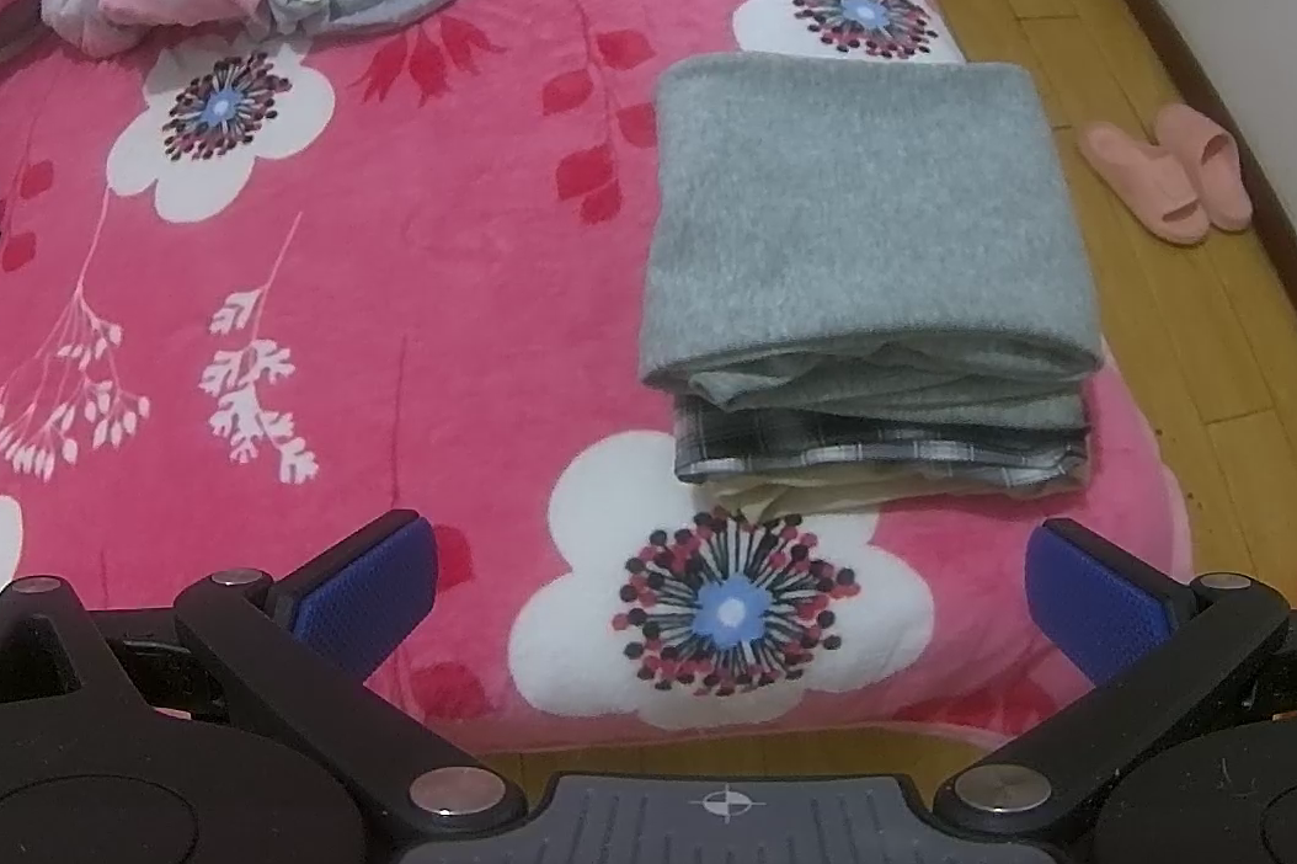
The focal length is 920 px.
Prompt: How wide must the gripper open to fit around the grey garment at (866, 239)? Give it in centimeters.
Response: 22.9 cm

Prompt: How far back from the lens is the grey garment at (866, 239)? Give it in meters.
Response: 0.459 m

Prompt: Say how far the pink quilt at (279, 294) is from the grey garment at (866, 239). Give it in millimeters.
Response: 436 mm

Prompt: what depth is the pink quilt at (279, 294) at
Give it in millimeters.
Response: 622 mm

